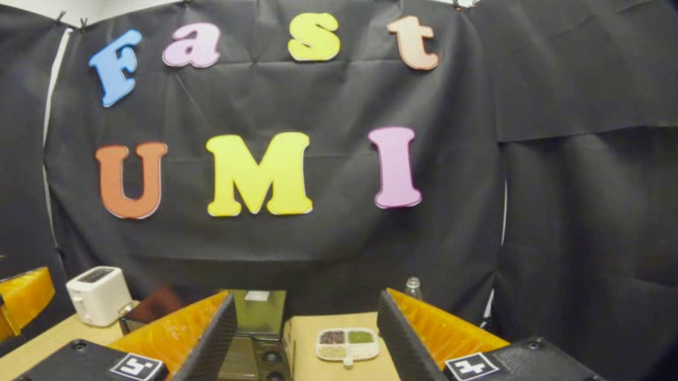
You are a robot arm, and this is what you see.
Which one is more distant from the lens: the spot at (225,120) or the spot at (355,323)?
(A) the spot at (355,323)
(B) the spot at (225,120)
B
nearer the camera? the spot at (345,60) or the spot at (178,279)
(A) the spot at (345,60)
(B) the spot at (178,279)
B
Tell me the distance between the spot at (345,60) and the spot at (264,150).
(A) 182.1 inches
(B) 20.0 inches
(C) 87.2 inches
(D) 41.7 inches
B
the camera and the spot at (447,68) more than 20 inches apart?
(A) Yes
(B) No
A
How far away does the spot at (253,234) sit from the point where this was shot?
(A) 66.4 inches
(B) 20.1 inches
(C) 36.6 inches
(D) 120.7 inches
C
